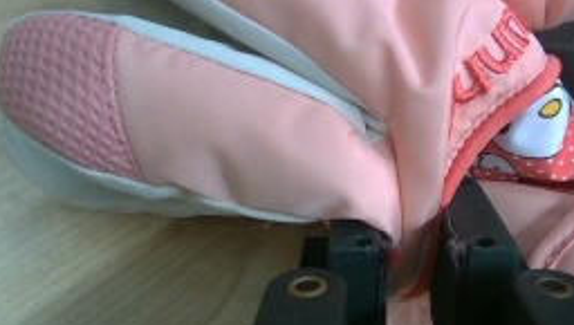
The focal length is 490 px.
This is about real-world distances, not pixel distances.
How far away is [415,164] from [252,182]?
27mm

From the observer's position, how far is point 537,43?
0.076m

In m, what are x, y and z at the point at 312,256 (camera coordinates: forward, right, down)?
(0.083, 0.005, 0.016)

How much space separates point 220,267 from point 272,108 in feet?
0.187

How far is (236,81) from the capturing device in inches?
3.09

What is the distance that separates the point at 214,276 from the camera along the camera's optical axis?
0.121 meters

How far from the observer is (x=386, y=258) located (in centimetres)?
8.2

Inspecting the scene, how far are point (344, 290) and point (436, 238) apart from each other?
2.4 cm

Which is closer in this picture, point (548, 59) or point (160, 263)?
point (548, 59)

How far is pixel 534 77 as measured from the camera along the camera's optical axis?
0.076 metres

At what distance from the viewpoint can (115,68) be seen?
0.075 m

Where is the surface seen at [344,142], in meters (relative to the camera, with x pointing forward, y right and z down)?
(0.080, 0.010, -0.003)

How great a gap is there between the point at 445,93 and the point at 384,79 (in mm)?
10

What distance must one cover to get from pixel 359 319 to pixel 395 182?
0.078ft

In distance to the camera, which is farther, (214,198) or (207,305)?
(207,305)

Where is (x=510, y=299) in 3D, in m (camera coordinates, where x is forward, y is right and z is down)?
(0.064, 0.031, 0.019)

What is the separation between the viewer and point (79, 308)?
111 mm

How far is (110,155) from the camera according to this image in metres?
0.077

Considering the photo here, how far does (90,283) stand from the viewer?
113mm

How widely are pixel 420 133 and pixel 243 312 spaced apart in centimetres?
6.7
